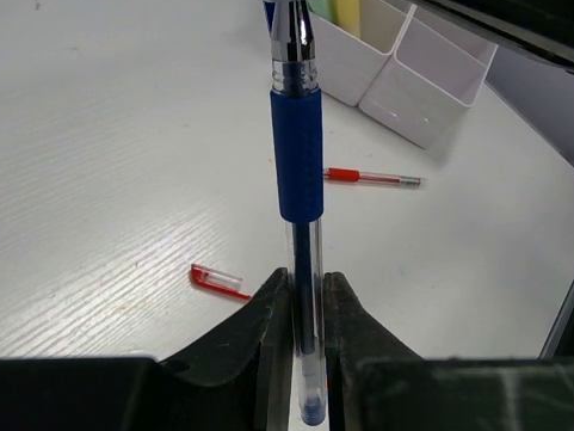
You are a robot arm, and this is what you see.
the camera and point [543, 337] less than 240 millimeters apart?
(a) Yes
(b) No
b
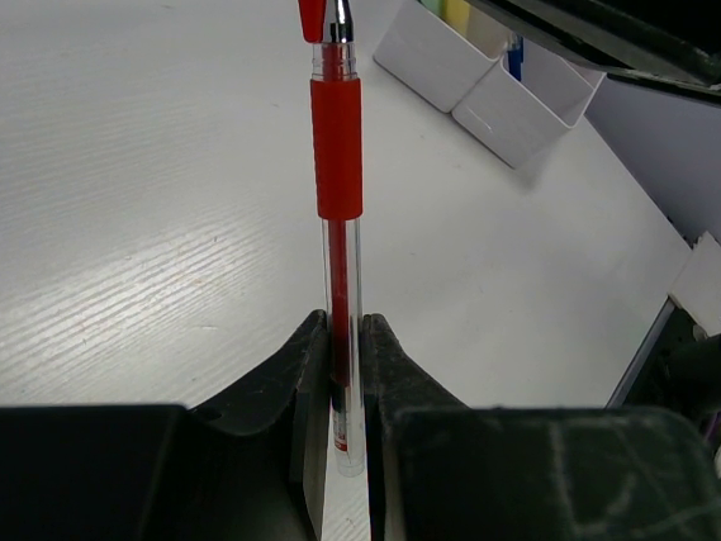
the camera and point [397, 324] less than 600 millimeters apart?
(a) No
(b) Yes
b
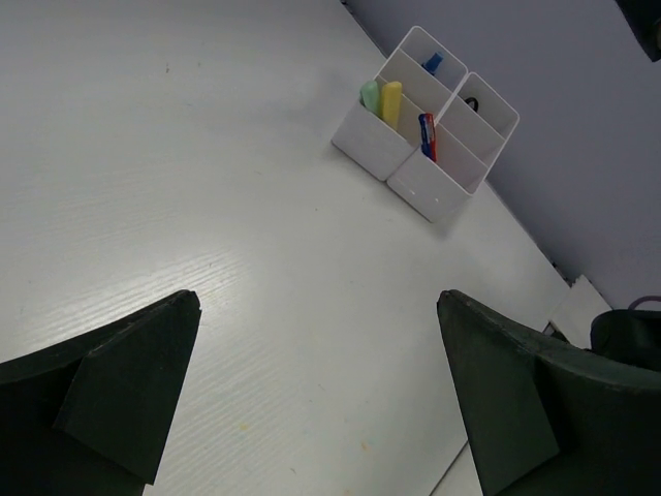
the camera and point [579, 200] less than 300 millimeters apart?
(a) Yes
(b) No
b
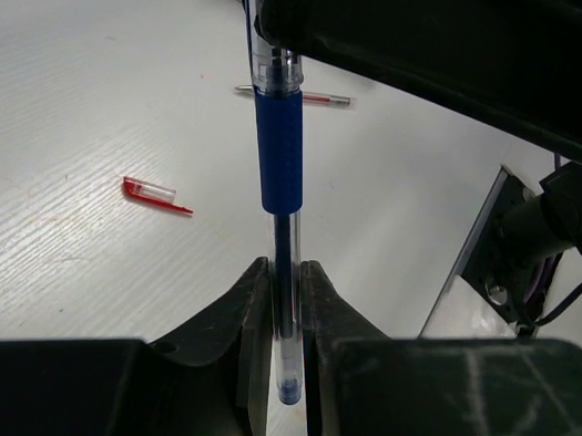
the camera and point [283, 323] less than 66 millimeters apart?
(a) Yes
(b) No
b
